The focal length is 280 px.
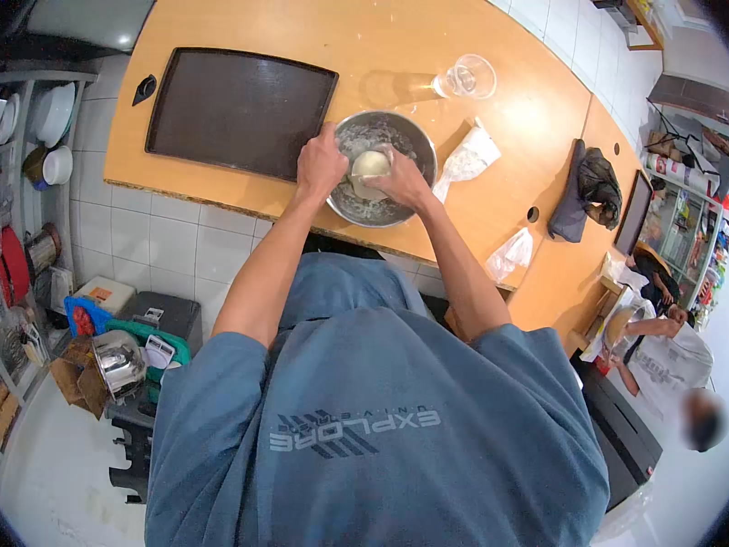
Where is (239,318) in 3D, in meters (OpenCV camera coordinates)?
(-0.137, 0.049, 0.285)

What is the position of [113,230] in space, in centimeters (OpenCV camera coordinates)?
(-138.2, -24.2, 106.5)

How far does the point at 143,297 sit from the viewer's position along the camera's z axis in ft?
3.974

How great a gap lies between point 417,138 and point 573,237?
1.955ft

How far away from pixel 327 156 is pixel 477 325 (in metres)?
0.351

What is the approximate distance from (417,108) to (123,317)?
4.854 feet

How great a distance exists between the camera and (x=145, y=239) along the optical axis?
1.129 meters

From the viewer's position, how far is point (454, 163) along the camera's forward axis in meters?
0.542

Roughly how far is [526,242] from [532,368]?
0.514 m

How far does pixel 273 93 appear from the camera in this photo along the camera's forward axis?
1.423ft

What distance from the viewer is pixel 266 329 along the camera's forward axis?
306 millimetres

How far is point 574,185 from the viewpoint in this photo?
637mm

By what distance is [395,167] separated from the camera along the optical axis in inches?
17.28

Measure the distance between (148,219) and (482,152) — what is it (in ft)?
4.861

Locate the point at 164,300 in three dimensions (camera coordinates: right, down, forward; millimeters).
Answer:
(-1125, 151, 1280)

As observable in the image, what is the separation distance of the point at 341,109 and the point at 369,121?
74 mm

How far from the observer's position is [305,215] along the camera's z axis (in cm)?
39.2

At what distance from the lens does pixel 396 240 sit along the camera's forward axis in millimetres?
643
